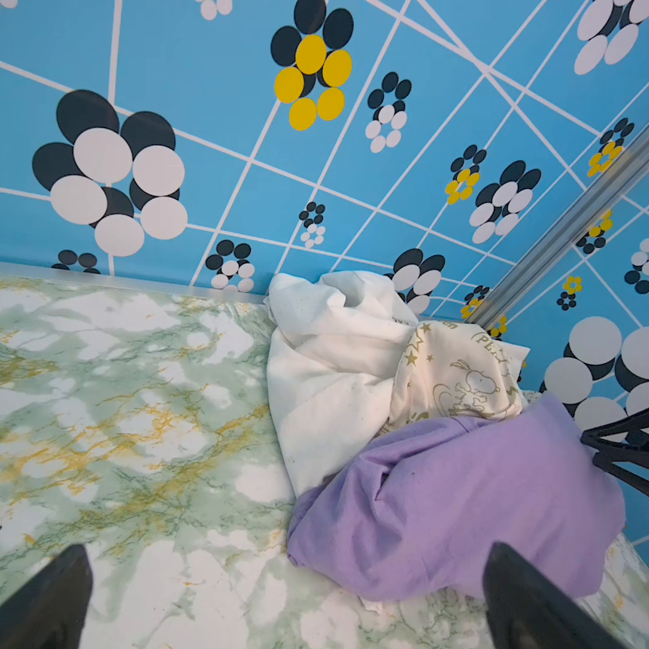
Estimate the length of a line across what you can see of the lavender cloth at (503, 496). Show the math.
True size ≈ 32.8 cm
Opposite edges: (297, 500), (621, 494)
Apparent size = √((621 − 297)² + (500 − 494)²) = 324 px
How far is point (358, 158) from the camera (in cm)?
51.5
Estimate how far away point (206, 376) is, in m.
0.454
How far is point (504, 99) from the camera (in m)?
0.518
